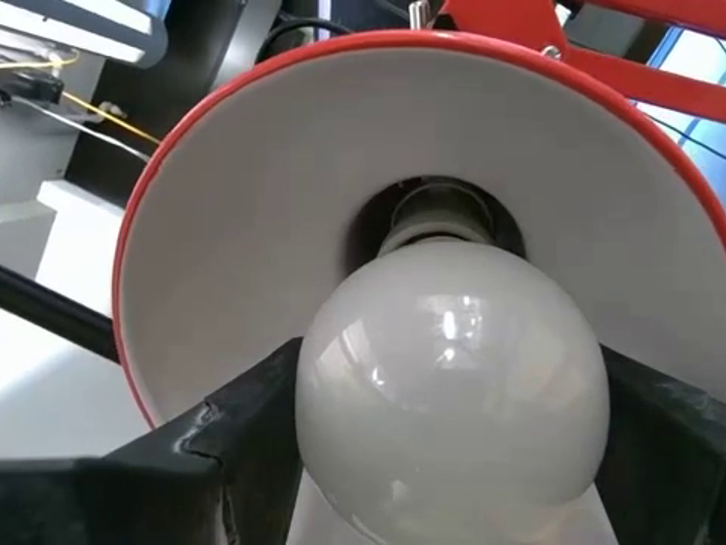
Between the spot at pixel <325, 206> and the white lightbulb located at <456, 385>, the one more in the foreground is the white lightbulb located at <456, 385>.
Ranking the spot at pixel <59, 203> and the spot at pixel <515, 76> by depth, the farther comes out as the spot at pixel <59, 203>.
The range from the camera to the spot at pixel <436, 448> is 2.9 in.
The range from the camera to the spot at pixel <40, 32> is 69.3 in.
